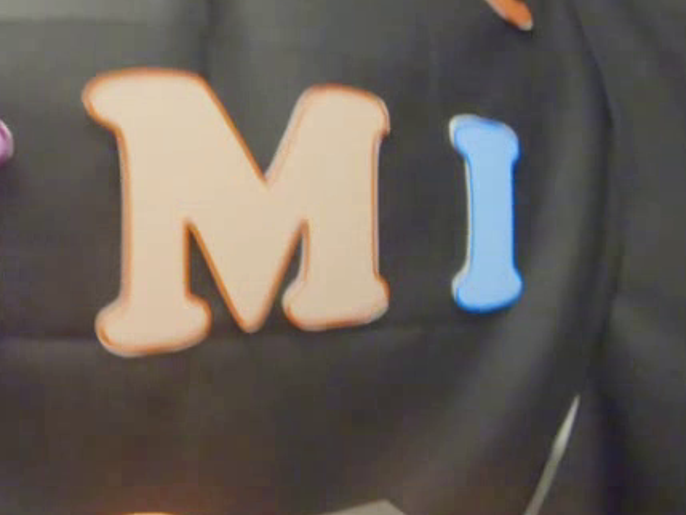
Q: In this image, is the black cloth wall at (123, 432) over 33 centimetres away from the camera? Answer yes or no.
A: yes
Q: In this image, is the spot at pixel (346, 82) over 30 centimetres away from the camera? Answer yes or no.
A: yes
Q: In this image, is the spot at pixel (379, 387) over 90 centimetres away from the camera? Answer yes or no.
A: no
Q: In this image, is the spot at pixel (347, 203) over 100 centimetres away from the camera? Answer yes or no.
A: no
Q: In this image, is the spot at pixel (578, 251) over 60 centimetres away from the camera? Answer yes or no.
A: yes
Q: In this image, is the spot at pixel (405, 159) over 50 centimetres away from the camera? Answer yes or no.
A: yes
